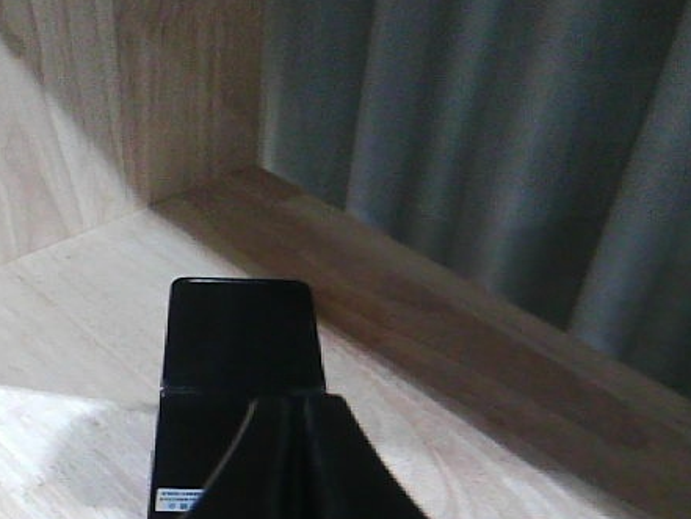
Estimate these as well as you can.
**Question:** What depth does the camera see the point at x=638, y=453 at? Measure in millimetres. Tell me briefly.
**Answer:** The point at x=638, y=453 appears at a camera distance of 349mm.

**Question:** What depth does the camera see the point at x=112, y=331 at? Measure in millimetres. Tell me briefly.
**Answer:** The point at x=112, y=331 appears at a camera distance of 376mm.

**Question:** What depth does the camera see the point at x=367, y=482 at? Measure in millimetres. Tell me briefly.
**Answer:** The point at x=367, y=482 appears at a camera distance of 89mm.

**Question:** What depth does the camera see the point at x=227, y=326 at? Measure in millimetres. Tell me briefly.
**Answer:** The point at x=227, y=326 appears at a camera distance of 377mm.

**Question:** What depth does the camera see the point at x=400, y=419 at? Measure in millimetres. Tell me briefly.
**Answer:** The point at x=400, y=419 appears at a camera distance of 349mm.

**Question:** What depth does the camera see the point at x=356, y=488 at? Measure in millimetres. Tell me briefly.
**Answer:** The point at x=356, y=488 appears at a camera distance of 88mm.

